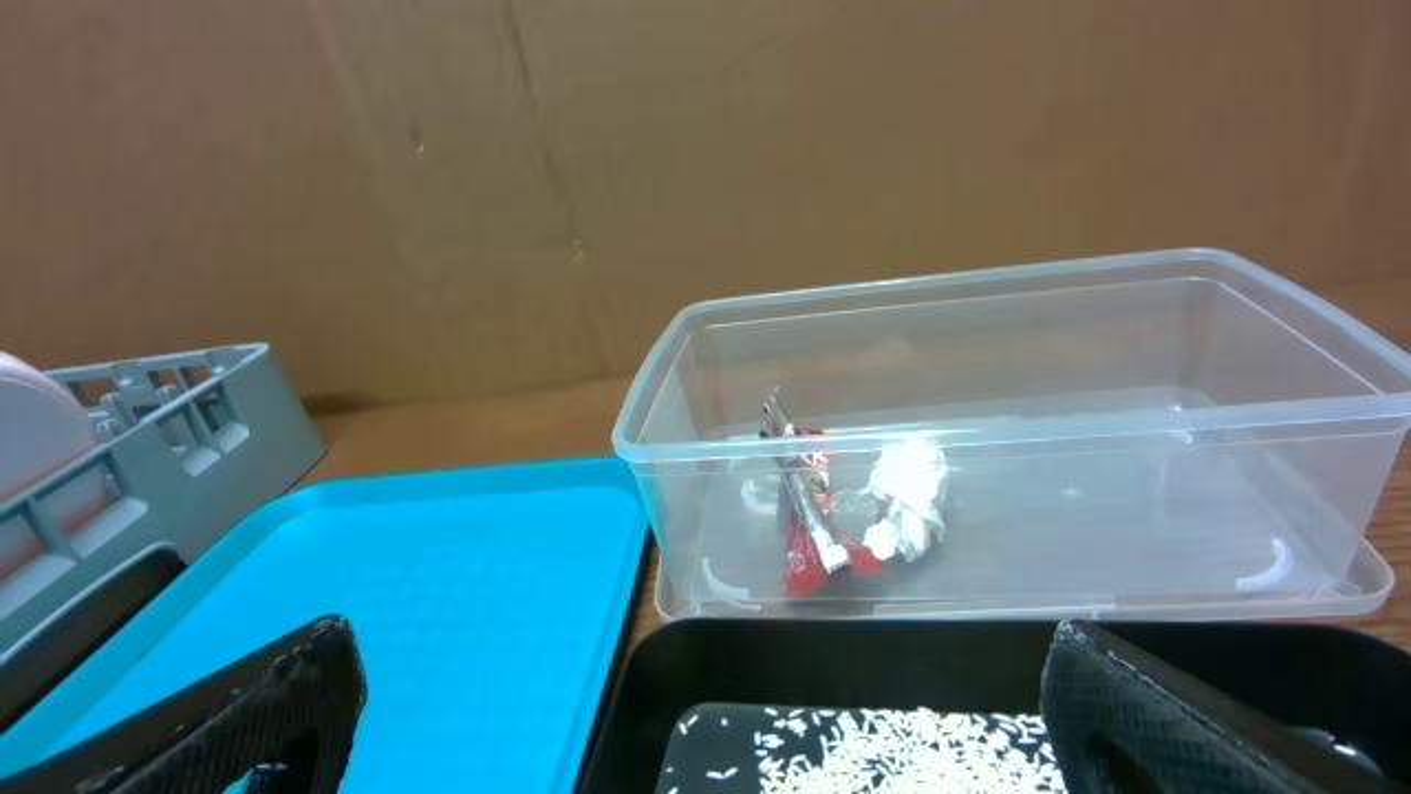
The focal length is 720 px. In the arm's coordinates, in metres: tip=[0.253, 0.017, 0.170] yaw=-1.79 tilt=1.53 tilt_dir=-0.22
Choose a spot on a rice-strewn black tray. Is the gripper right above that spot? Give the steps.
Rice-strewn black tray: pixel (1319, 676)
Going straight down, the gripper lands: below the image
Gap right in the image ≈ 0.192 m
Gap up in the image ≈ 0.108 m
Image right, in the arm's axes = (cos(yaw), sin(yaw)) = (cos(-1.79), sin(-1.79)) = (-0.217, -0.976)
Image up, in the arm's axes = (-sin(yaw), cos(yaw)) = (0.976, -0.217)
Move = gap right × image right + gap up × image up = 0.192 × (-0.217, -0.976) + 0.108 × (0.976, -0.217) = (0.064, -0.211) m
New position = tip + move = (0.253, 0.017) + (0.064, -0.211) = (0.317, -0.194) m
Distance to move = √(0.064² + (-0.211)²) = 0.220 m
Lined up (within 0.02 m)? 0.220 ≥ 0.02, so no
